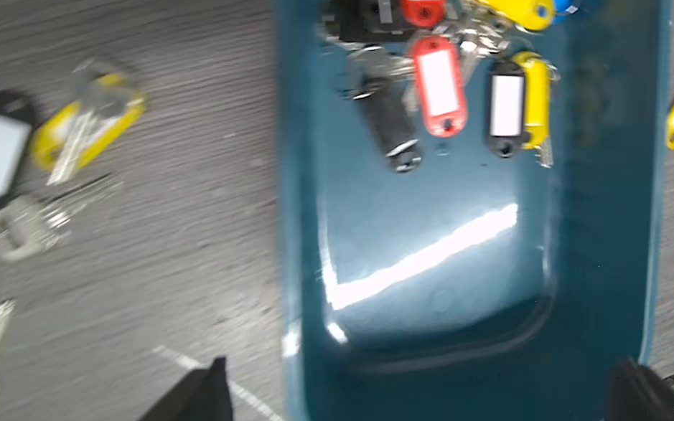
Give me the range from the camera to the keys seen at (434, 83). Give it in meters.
about 0.229m
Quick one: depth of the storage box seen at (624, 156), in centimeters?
about 20.8cm
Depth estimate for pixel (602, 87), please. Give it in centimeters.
about 21.5cm
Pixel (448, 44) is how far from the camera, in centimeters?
about 22.5cm
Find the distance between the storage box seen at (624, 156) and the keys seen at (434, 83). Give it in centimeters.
about 9.6cm
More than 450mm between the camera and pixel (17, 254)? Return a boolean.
false
